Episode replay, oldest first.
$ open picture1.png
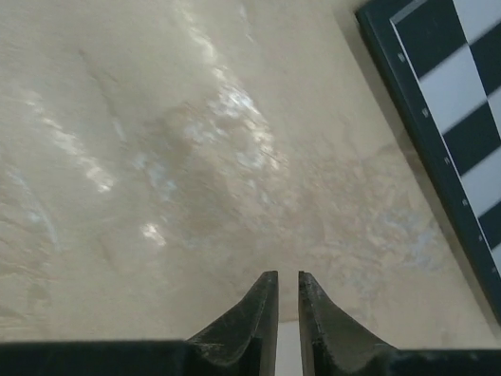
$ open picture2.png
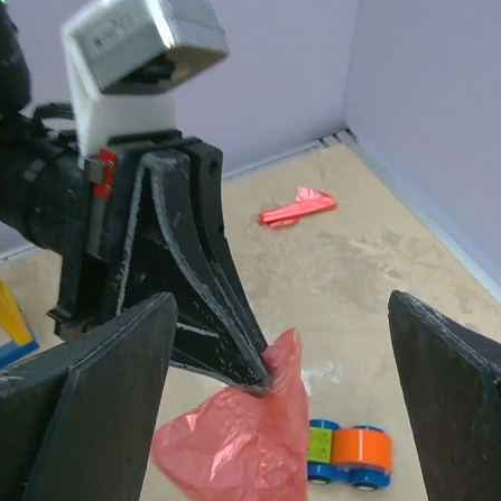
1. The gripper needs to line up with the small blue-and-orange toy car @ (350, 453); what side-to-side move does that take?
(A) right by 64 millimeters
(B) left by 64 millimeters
A
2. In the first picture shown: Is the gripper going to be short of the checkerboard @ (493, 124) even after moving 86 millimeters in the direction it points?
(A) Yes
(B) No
A
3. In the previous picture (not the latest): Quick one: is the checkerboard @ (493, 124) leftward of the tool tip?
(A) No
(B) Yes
A
